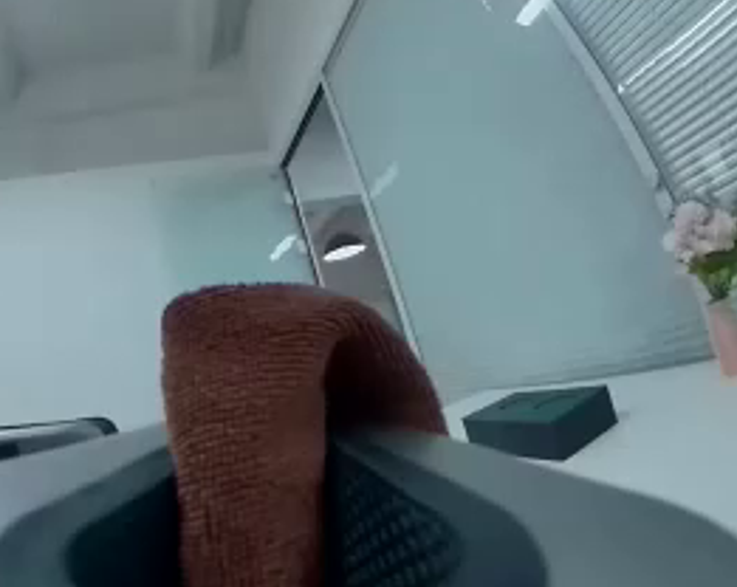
depth from camera for point (382, 9)
(in cm) Roughly is fine. Return JSON.

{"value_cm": 140}

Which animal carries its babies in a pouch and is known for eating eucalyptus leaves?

The koala

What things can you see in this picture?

I can see a folded cloth held in a gripper, a dark box, pink flowers in a pot or vase, window blinds and large pale panels.

What's the distance to point (461, 300) from the camera position in cm? Roughly is fine. Return JSON.

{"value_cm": 150}

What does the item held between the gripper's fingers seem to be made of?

It seems to be made of a soft, ribbed, towel-like fabric.

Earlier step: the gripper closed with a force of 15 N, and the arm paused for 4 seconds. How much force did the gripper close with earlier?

The gripper closed with a force of 15 N.

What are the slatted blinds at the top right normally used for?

Blocking light and giving privacy

Estimate the camera's range to the box seen at (537, 421). (in cm) Roughly is fine. Return JSON.

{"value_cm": 71}

Which one is closer up, point (264, 165) or the reddish-brown cloth seen at (261, 472)? Return JSON.

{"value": "reddish-brown cloth seen at (261, 472)"}

